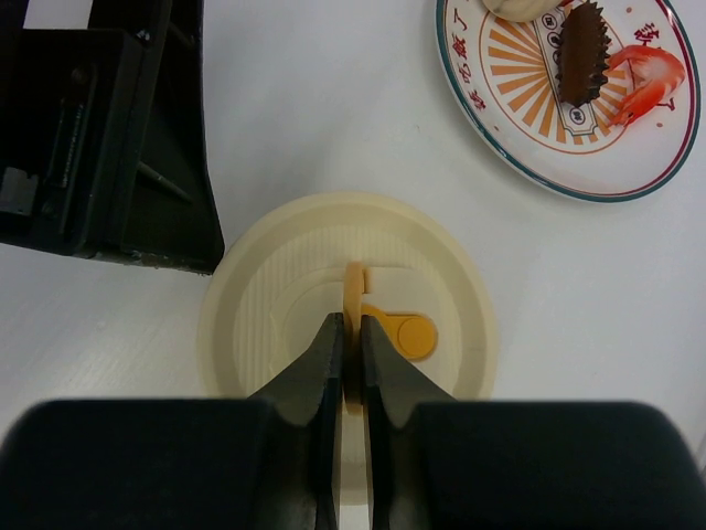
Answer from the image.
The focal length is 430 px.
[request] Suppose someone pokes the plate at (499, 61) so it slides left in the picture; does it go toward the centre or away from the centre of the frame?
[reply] toward the centre
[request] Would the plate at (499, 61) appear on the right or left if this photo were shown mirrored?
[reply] left
